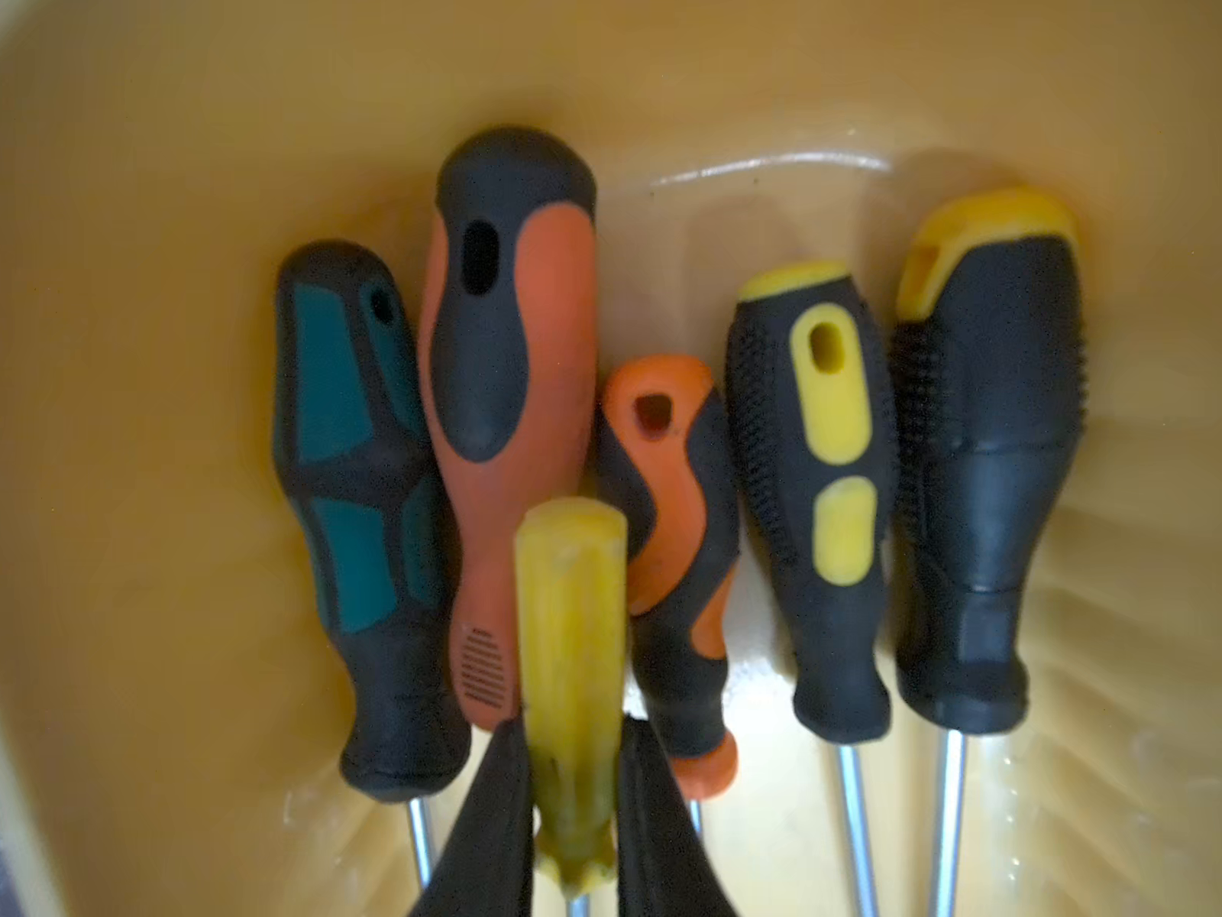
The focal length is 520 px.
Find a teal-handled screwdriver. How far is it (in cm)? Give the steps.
Position in the image: (350, 441)
Opposite edges: (311, 244), (424, 795)
Span in the image = √((424 − 311)² + (795 − 244)²) = 562 px
Real span ≈ 9.8 cm
Depth = focal length × real span / span in the image = 520 × 9.8 / 562 = 9.1 cm
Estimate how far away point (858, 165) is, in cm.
9.6
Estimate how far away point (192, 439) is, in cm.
8.3
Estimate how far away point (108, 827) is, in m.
0.067
